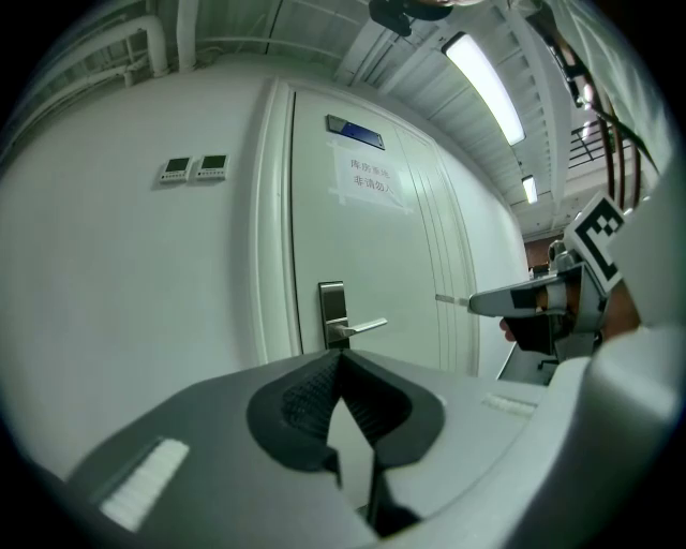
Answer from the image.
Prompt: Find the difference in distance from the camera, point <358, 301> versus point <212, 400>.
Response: 403 millimeters

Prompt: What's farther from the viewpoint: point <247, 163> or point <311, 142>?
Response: Point <311, 142>

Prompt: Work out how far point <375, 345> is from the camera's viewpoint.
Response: 451 millimeters

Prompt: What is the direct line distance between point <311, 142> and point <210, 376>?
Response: 729 millimeters

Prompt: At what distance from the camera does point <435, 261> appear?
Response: 630 millimeters

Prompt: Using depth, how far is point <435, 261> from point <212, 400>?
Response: 750 millimeters

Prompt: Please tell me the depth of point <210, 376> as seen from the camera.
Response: 265 millimeters

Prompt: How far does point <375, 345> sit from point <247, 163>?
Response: 640 millimeters

